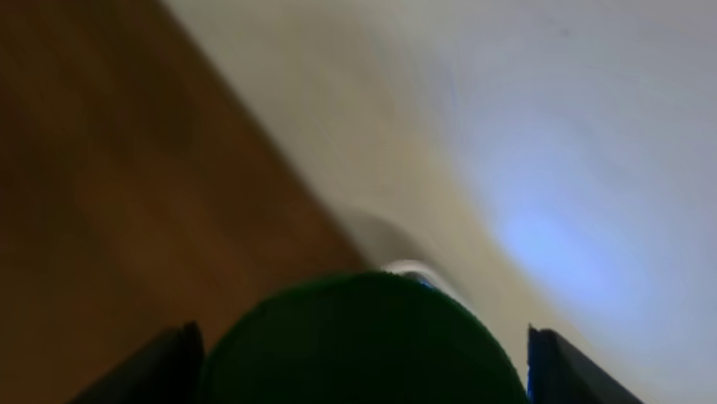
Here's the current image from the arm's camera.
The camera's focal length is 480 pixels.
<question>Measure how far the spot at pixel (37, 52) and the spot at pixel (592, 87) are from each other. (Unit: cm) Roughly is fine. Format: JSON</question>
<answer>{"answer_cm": 38}</answer>
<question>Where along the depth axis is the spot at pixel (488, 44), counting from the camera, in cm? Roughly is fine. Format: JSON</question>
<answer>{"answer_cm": 25}</answer>
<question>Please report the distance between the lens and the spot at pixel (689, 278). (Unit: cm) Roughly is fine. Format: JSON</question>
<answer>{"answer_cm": 23}</answer>
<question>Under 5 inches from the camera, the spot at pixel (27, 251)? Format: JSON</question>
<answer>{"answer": false}</answer>
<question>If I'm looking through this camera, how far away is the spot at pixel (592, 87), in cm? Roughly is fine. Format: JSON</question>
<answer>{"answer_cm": 22}</answer>
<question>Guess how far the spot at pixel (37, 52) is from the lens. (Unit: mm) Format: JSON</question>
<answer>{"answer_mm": 347}</answer>
